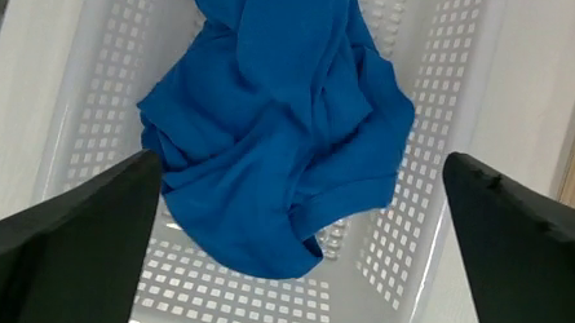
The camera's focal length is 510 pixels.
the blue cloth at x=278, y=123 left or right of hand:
Left.
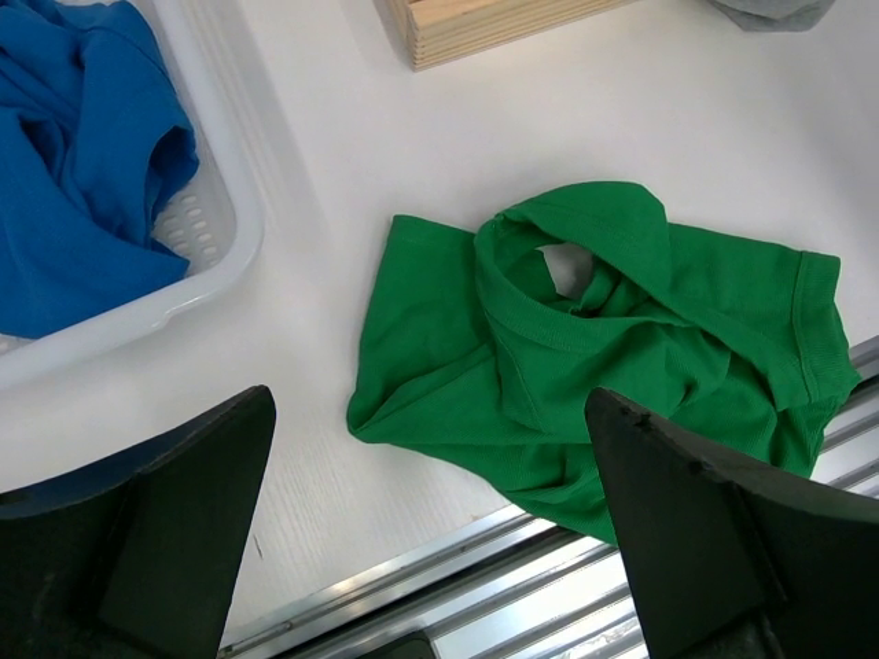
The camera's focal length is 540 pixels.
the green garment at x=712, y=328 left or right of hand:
Right.
